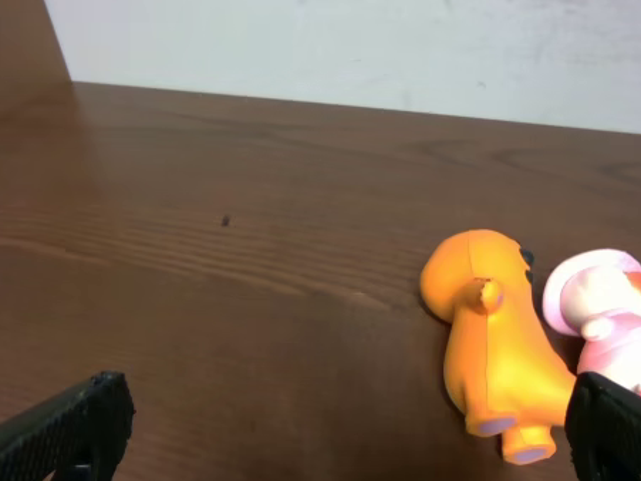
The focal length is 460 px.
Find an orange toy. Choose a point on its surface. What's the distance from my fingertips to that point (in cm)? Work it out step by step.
Where the fingertips would meet: at (337, 398), depth ≈ 9.5 cm
Orange toy: at (510, 380), depth ≈ 22.3 cm
Ahead = object depth - fingertip depth = 22.3 - 9.5 = 12.8 cm
Right of the fingertips ≈ 8.3 cm
Down from the fingertips ≈ 3.7 cm
Total distance = √(ahead² + right² + down²) = √(12.8² + 8.3² + 3.7²) = 15.7 cm
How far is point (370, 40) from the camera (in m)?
0.560
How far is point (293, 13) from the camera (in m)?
0.560
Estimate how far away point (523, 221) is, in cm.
41.1
